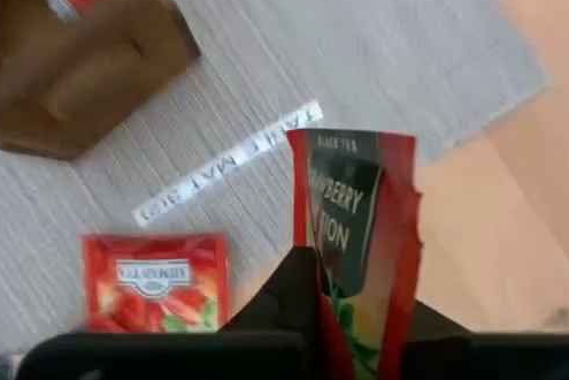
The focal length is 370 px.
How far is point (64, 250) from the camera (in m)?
0.18
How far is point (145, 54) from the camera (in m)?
0.14
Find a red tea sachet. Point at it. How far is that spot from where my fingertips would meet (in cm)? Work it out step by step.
Where the fingertips would meet: at (317, 254), depth ≈ 10.9 cm
Red tea sachet: at (156, 275), depth ≈ 17.1 cm
Forward = object depth - fingertip depth = 17.1 - 10.9 = 6.2 cm
Right of the fingertips ≈ -6.8 cm
Down from the fingertips ≈ 2.0 cm
Straight-line distance = sqrt(forward^2 + right^2 + down^2) = sqrt(6.2^2 + (-6.8)^2 + 2.0^2) = 9.4 cm
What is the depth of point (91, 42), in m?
0.12
